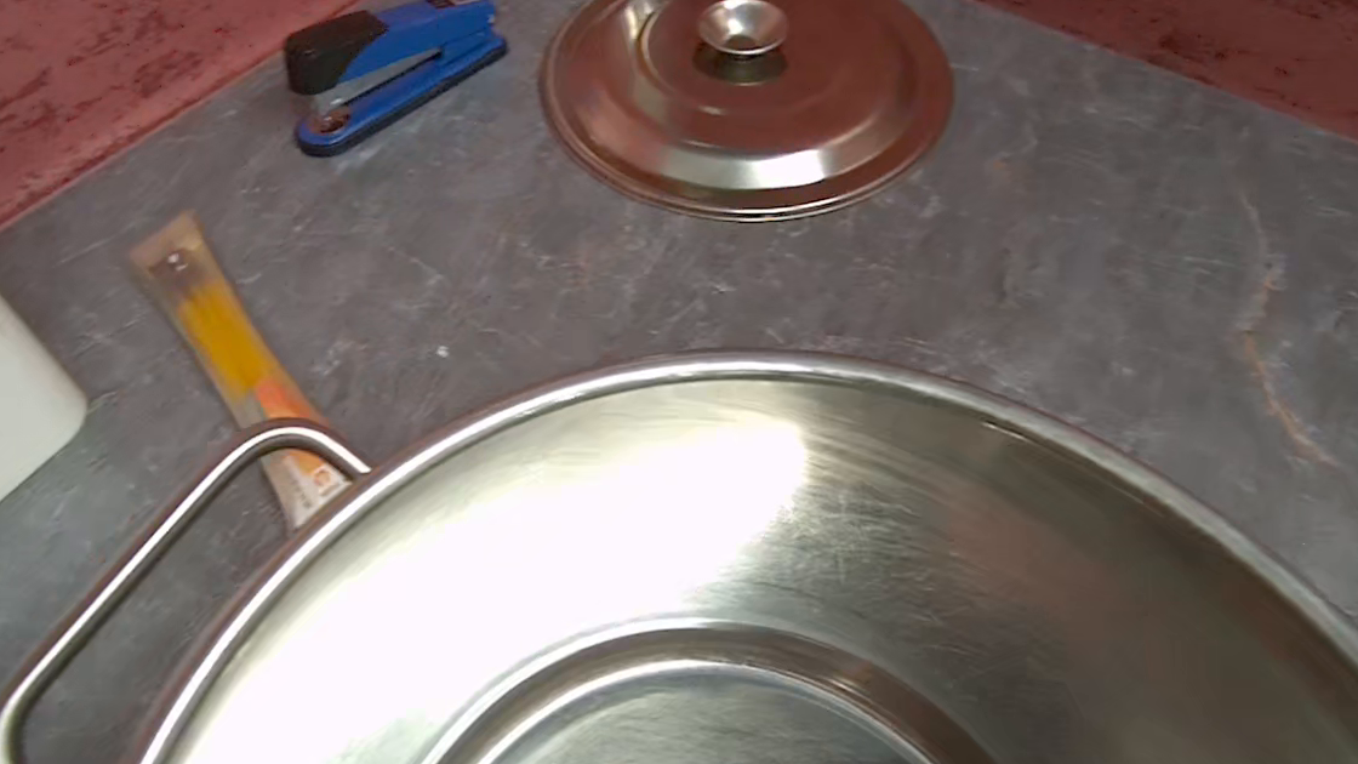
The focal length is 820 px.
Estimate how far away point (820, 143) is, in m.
0.485
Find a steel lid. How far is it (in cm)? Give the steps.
Location: (749, 78)
Edges: (542, 86), (951, 86)
Apparent size = 951 - 542 = 409 px
Real size ≈ 26.2 cm
Depth = focal length * real size / apparent size = 820 * 26.2 / 409 = 52.5 cm
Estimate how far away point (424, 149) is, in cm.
51.8
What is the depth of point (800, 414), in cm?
21.4
